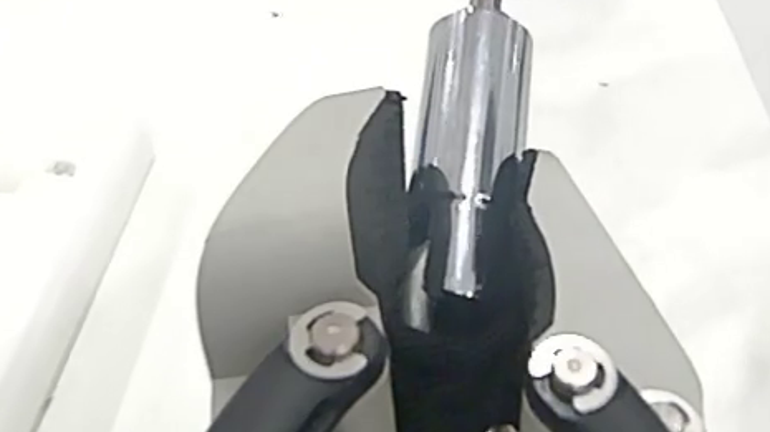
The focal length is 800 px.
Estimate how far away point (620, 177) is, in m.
0.497
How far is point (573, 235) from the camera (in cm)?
11.4
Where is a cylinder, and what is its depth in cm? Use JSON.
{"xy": [474, 111], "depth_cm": 12.6}
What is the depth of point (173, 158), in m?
0.485
